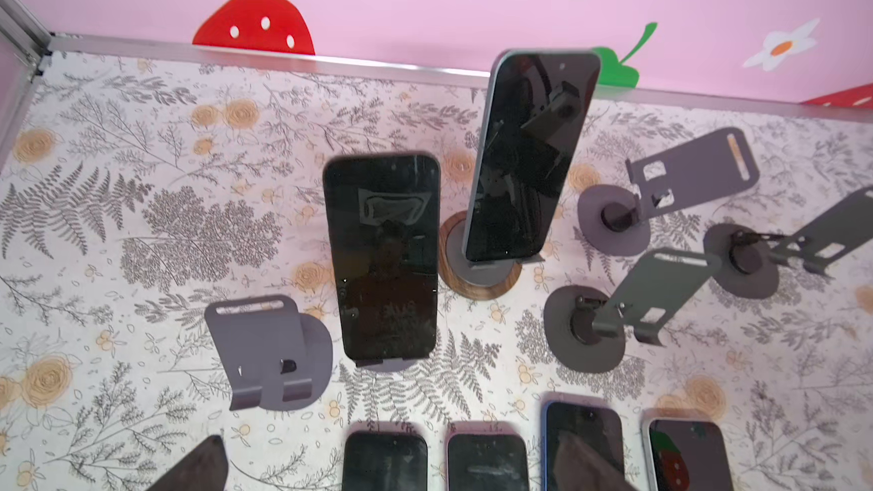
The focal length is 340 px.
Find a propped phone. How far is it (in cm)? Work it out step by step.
Position in the image: (383, 258)
Edge pixels: (379, 153), (393, 360)
Size in pixels = √((393 - 379)² + (360 - 153)²) = 207 px
Real size ≈ 14.7 cm
Depth = focal length · real size / size in pixels = 340 · 14.7 / 207 = 24.1 cm
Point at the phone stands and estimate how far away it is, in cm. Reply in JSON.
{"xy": [263, 343], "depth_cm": 23.6}
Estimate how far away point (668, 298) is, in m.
0.264
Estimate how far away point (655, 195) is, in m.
0.318
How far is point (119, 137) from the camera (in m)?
0.374
